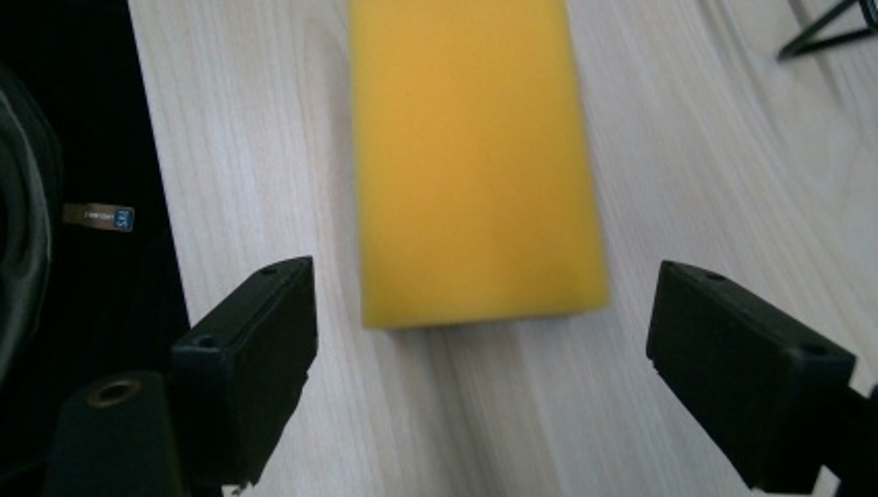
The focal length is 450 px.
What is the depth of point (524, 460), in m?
0.149
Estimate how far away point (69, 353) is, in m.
0.229
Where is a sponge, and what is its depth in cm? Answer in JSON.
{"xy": [471, 156], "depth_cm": 13.3}
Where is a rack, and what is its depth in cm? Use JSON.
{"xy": [827, 32], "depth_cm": 17.5}
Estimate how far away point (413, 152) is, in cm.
13.3
